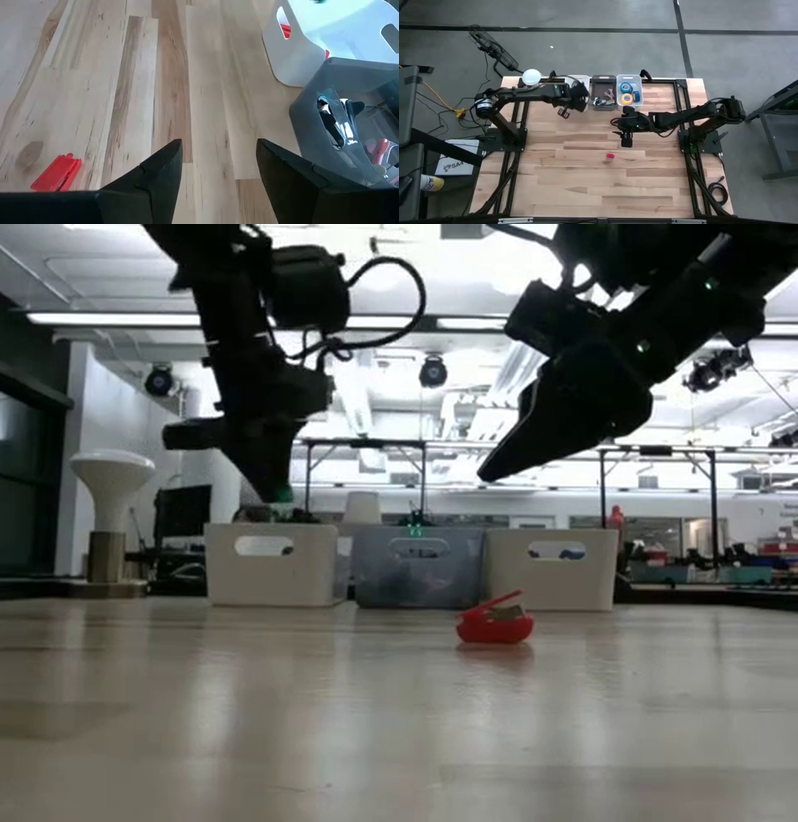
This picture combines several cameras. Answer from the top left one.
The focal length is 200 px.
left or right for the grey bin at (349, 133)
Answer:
Right
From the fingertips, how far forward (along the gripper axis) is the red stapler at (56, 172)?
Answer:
4.1 centimeters
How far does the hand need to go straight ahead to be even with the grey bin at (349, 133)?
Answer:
6.4 centimeters
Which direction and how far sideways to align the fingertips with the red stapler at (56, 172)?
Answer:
Left 13.2 centimeters
